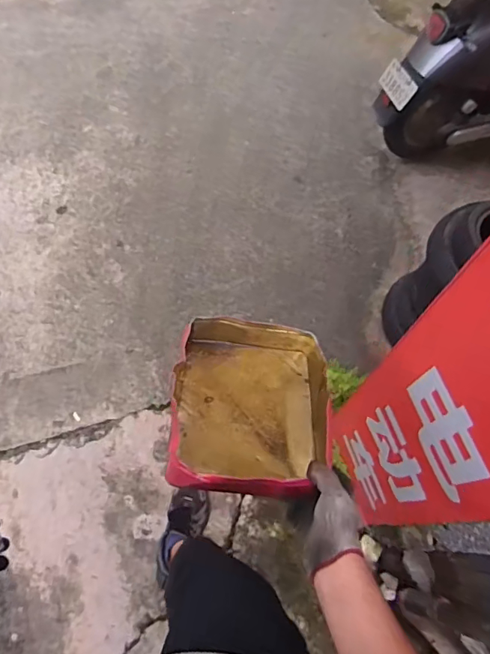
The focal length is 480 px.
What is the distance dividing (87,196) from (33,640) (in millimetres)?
1721

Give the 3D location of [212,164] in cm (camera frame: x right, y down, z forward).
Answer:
(-15.4, -76.8, 226.7)

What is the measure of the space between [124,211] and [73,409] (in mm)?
943

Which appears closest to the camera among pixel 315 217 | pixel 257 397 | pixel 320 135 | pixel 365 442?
pixel 257 397

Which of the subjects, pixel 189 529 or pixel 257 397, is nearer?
pixel 257 397

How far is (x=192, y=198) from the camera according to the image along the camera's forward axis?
2.16 metres

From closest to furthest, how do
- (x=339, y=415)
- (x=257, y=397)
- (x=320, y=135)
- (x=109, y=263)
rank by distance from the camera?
1. (x=257, y=397)
2. (x=339, y=415)
3. (x=109, y=263)
4. (x=320, y=135)

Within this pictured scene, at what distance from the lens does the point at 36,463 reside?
1524mm

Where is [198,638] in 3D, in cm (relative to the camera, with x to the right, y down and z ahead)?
(-7.6, 50.6, 77.8)

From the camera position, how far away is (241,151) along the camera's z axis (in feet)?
7.60

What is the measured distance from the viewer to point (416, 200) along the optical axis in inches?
90.42

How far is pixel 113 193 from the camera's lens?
219.3cm

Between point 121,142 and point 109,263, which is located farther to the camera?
point 121,142

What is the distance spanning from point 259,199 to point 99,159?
82.0 centimetres

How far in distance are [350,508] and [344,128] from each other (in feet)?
7.84

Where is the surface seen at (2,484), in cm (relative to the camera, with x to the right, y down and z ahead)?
(-75.9, 49.4, 150.0)

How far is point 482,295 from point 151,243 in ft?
5.28

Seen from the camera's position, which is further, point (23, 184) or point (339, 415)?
point (23, 184)

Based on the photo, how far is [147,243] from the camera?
201.7 cm

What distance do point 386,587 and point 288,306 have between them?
1025 millimetres

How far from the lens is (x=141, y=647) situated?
1.34m

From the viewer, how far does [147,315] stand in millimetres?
1808

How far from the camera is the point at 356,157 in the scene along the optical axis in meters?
2.43
